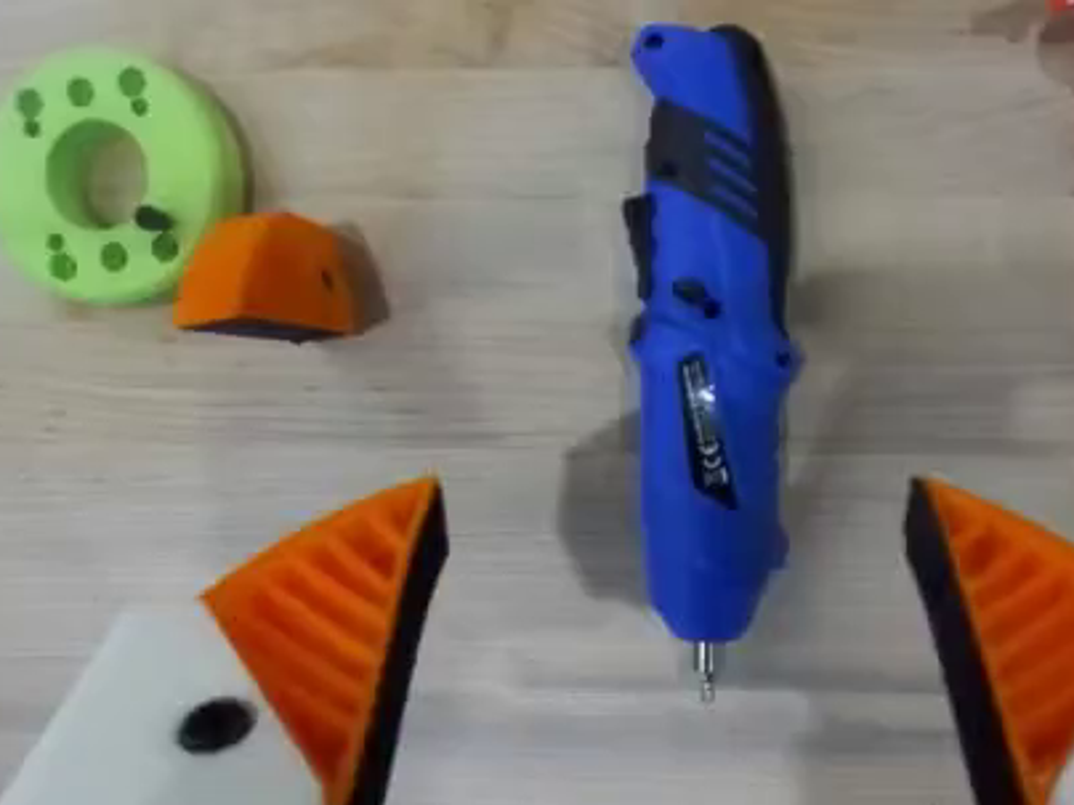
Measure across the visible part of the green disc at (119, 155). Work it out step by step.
True size ≈ 8.8 cm
Edges: (24, 271), (181, 81)
Size in pixels = √((181 - 24)² + (271 - 81)²) = 246 px
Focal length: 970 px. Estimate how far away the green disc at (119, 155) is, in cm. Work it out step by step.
Distance from the camera = focal length × true size / size in pixels = 970 × 8.8 / 246 = 34.7 cm
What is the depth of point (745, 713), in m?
0.36
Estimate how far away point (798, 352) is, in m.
0.32
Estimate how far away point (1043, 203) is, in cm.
34.0
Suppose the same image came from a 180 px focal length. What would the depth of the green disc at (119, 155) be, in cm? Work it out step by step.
Distance from the camera = focal length × true size / size in pixels = 180 × 8.8 / 246 = 6.4 cm
